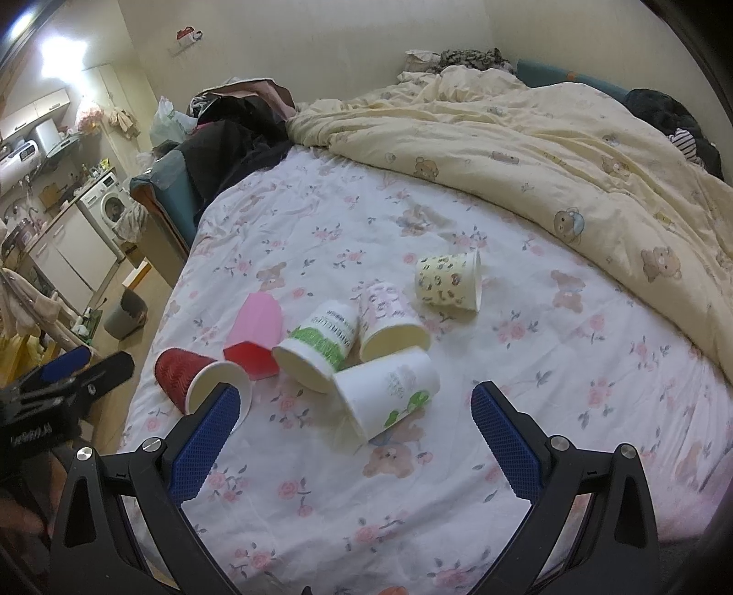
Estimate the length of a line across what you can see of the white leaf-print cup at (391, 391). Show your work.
True size ≈ 5.6 cm
Opposite edges: (376, 358), (403, 417)
Size in the image = √((403 − 376)² + (417 − 358)²) = 65 px
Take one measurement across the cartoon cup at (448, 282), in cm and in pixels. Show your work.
True size ≈ 5.5 cm
Opposite edges: (448, 255), (448, 305)
Size in the image = 305 − 255 = 50 px
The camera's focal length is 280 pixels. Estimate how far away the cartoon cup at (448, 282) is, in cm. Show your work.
Distance = focal length × true size ÷ size in the image = 280 × 5.5 ÷ 50 = 30.8 cm
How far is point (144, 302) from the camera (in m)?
1.408
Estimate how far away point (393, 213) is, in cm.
47.6
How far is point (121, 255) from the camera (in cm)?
205.5
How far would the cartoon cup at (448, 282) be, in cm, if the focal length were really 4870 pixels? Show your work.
Distance = focal length × true size ÷ size in the image = 4870 × 5.5 ÷ 50 = 535.7 cm
